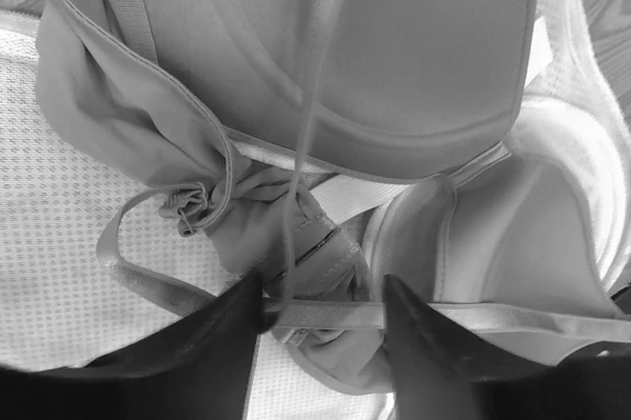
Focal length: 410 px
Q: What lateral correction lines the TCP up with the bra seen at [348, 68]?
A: Right by 0.4 inches
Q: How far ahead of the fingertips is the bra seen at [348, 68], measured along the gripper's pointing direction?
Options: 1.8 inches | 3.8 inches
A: 1.8 inches
